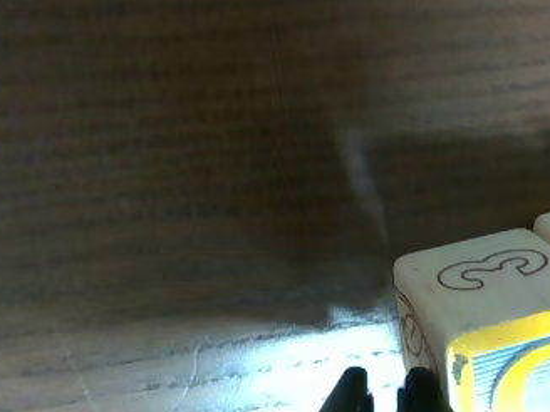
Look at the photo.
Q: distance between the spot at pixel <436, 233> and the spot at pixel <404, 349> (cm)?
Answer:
Approximately 2.4 centimetres
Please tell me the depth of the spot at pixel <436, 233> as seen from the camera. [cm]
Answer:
Approximately 10.3 centimetres
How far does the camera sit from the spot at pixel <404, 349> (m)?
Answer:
Approximately 0.105 metres
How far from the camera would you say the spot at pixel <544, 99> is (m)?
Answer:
Approximately 0.096 metres
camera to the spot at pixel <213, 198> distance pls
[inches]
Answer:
Approximately 3.9 inches
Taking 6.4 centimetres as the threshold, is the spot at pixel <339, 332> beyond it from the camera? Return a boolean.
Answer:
True
